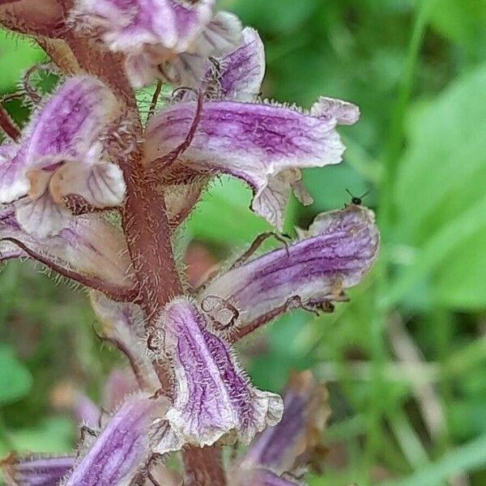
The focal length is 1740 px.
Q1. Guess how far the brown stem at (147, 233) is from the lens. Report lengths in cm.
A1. 15.0 cm

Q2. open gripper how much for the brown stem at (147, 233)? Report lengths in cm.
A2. 0.4 cm

